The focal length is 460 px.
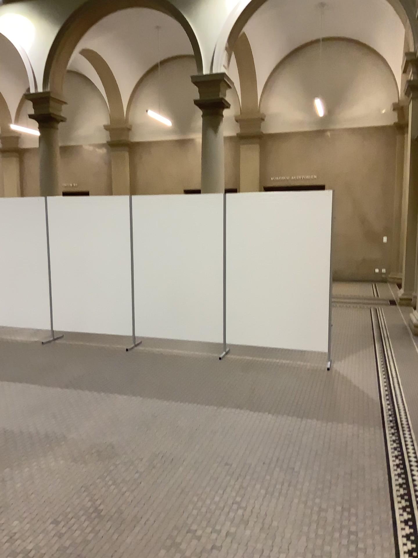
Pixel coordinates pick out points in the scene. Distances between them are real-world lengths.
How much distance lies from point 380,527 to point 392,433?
1.18m

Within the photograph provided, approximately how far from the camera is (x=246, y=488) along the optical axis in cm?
277

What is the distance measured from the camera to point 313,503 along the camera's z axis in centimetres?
260

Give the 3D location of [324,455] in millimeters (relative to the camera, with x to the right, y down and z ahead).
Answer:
(791, 1242, 3162)

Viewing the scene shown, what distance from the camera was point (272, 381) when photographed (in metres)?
4.50

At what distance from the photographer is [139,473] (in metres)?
2.94

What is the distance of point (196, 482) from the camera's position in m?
2.85

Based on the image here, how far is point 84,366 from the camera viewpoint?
4836 mm

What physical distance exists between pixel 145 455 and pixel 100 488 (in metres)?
0.45

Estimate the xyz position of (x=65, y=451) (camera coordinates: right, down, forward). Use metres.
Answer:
(-0.99, 1.23, 3.22)

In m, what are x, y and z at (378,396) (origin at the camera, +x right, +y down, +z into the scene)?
(1.51, 1.10, 4.12)

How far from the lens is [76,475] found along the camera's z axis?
2.92m

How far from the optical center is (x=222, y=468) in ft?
9.84

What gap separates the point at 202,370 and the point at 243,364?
468 mm

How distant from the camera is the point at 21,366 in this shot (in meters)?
4.81
